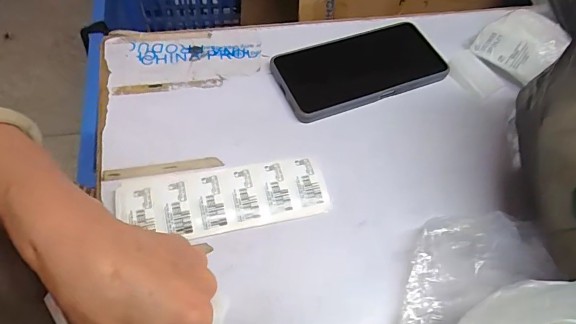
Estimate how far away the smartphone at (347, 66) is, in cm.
37.9
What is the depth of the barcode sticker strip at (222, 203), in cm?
30.3
